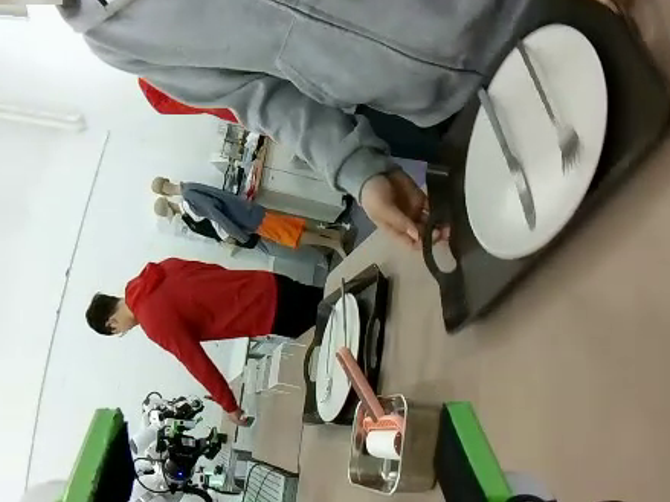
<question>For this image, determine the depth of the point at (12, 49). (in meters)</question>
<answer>Around 4.400 m.</answer>
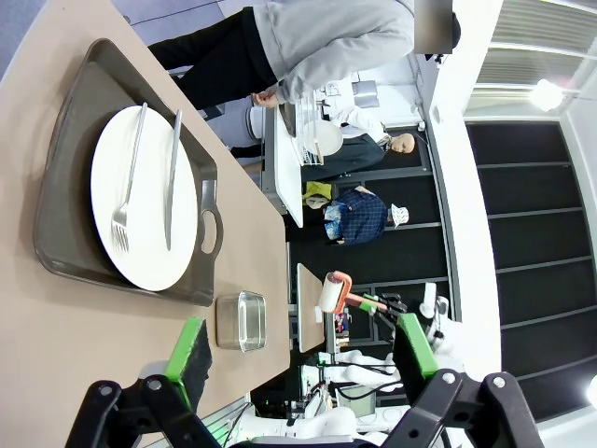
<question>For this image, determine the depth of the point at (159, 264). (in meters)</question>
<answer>Around 0.448 m.</answer>
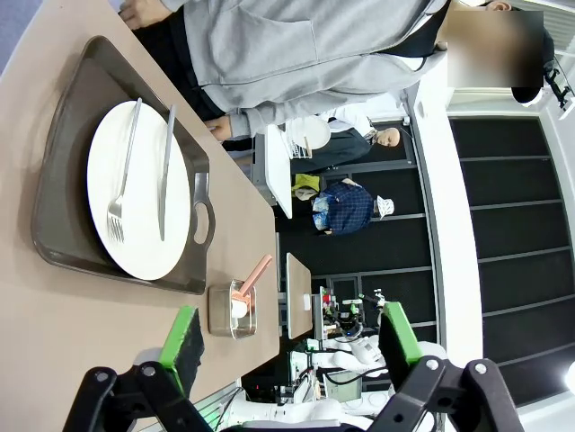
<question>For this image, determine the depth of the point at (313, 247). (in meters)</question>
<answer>Around 4.348 m.</answer>
